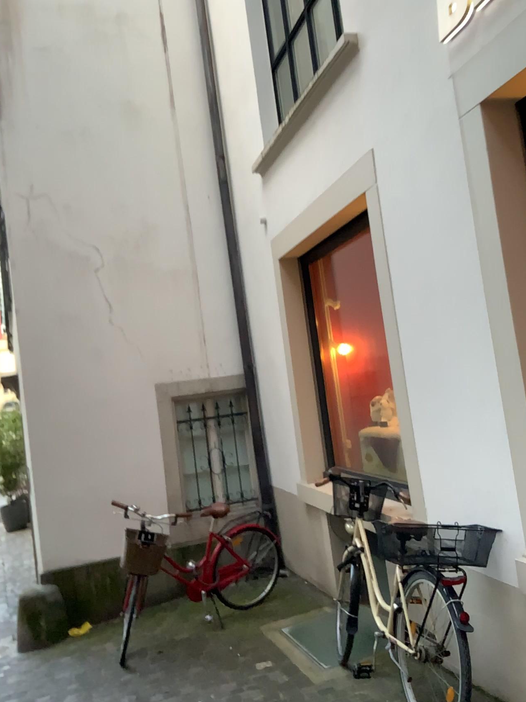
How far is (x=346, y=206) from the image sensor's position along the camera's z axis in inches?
164

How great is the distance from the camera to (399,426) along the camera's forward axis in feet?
12.3

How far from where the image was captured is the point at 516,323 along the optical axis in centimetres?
275

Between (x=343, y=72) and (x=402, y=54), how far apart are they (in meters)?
0.78

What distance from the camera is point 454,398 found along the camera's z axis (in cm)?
321

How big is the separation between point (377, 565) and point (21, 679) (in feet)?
9.28

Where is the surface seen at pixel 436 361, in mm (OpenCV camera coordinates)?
(880, 51, 3345)

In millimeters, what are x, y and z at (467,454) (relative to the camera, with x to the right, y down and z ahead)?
(974, 490, 3156)

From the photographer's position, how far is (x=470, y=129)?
280 centimetres

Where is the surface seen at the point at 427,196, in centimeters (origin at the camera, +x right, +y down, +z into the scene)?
(81, -76, 325)

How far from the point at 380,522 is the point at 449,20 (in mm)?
2417

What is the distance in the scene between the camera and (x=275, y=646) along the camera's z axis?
14.8ft

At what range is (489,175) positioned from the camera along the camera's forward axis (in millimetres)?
2767

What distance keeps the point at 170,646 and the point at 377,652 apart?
69.8 inches

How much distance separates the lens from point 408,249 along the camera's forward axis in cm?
349

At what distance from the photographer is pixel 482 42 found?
2.66m
